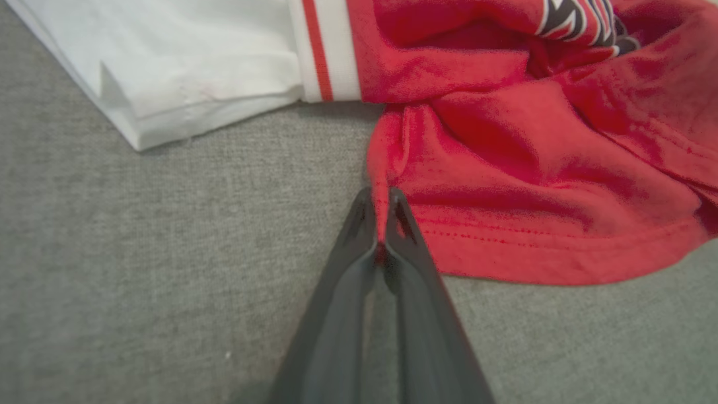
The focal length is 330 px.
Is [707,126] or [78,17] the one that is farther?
[707,126]

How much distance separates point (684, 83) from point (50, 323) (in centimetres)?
21.5

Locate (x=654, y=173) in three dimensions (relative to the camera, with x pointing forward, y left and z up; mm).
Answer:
(128, -126, 12)

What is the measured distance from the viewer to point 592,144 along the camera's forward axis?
12.0cm

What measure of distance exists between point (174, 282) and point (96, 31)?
78 mm

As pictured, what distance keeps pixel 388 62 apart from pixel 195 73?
56 mm

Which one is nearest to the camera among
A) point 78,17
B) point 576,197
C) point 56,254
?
point 56,254

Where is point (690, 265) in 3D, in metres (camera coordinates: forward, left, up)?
(0.141, -0.154, -0.030)

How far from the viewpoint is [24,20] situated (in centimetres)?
9.0

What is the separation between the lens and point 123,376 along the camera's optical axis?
0.219 ft

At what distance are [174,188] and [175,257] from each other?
0.71 inches

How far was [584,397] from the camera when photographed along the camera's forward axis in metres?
0.10

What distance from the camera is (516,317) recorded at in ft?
0.33

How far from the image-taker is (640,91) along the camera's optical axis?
0.404 ft

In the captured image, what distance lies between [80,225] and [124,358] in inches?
1.24

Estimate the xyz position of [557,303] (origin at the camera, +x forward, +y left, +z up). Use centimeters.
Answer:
(10.6, -6.6, -3.4)

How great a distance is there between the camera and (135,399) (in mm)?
66

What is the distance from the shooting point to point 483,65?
112 millimetres

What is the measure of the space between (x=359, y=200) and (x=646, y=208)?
0.13m

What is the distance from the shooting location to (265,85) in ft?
0.31

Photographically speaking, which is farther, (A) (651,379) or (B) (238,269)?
(A) (651,379)

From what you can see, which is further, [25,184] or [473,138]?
[473,138]

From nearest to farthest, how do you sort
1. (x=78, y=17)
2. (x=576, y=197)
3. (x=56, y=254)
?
(x=56, y=254) < (x=78, y=17) < (x=576, y=197)
